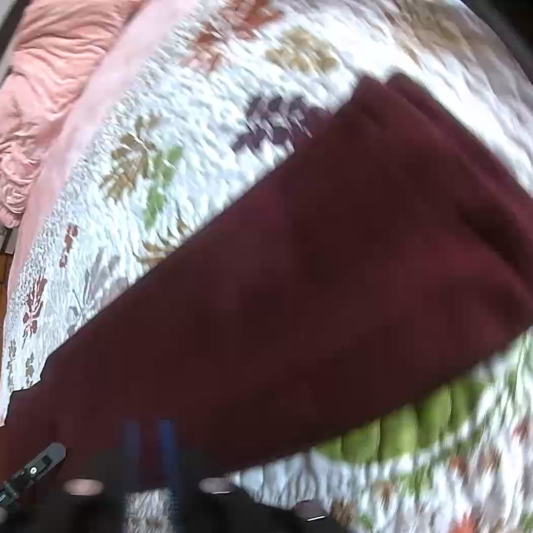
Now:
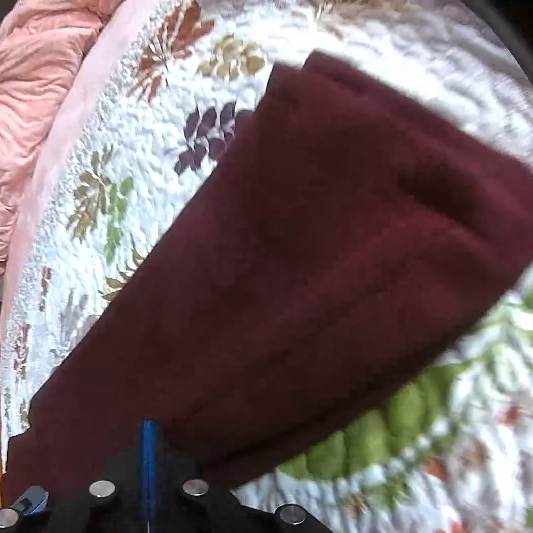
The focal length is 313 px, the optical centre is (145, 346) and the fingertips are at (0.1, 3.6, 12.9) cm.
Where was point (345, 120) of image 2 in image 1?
[421, 146]
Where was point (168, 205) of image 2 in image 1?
[222, 181]
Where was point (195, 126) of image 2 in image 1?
[258, 109]
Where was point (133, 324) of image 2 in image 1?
[172, 300]
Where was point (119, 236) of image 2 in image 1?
[162, 202]
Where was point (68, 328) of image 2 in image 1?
[93, 288]
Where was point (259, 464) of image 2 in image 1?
[292, 445]
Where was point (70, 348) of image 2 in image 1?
[93, 309]
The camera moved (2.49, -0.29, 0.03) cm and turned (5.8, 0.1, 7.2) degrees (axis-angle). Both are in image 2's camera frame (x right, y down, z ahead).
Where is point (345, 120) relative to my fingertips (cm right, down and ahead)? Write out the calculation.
Match in image 1: (421, 146)
Lens distortion: too large to triangulate
Depth by eye ≈ 7.3 cm
Right of the camera ≈ 7.2 cm
Down from the camera ≈ -8.2 cm
From the fingertips = (right, down, depth) − fingertips = (7.2, -8.2, 7.3) − (0.1, 3.6, 12.9) = (7.1, -11.8, -5.6) cm
Between the fingers? no
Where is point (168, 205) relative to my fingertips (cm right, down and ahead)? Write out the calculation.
Match in image 1: (222, 181)
Lens distortion: too large to triangulate
Depth by eye ≈ 21.3 cm
Right of the camera ≈ 1.7 cm
Down from the camera ≈ -10.4 cm
From the fingertips = (right, down, depth) − fingertips = (1.7, -10.4, 21.3) − (0.1, 3.6, 12.9) = (1.6, -14.0, 8.4) cm
Between the fingers? no
